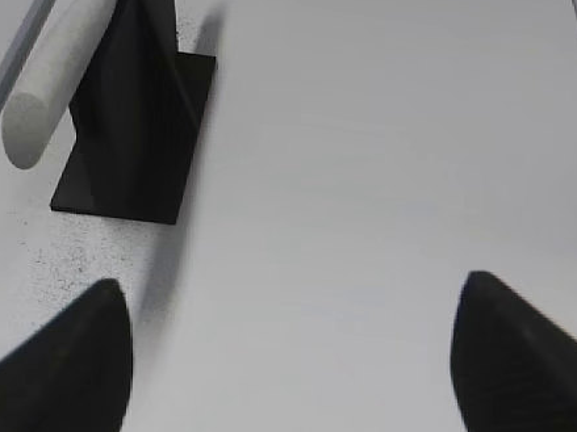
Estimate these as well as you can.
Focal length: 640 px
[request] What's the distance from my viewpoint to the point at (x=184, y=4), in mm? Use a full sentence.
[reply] The depth of the point at (x=184, y=4) is 531 millimetres.
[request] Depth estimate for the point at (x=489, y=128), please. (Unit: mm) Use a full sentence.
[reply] The camera depth at the point at (x=489, y=128) is 474 millimetres.
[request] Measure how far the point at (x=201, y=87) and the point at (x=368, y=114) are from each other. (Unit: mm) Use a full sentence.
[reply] The Euclidean distance from the point at (x=201, y=87) to the point at (x=368, y=114) measures 124 millimetres.
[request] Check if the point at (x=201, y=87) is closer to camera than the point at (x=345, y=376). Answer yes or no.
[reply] no
